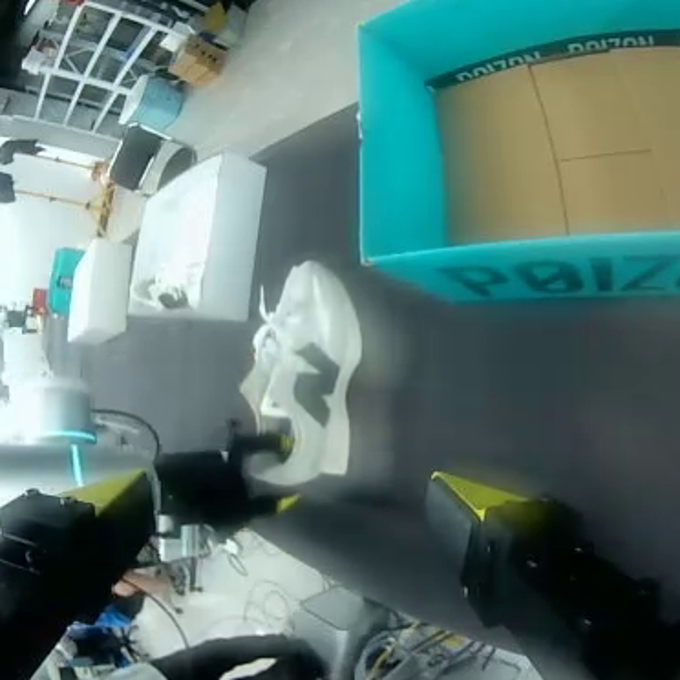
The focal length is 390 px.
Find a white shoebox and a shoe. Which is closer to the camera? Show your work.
White shoebox: at (227, 207), depth ~ 62.1 cm
Shoe: at (309, 344), depth ~ 45.9 cm
Comparison: 45.9 < 62.1
Closer: shoe
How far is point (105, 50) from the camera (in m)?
2.82
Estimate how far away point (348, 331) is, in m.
0.47
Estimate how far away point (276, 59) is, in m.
2.11
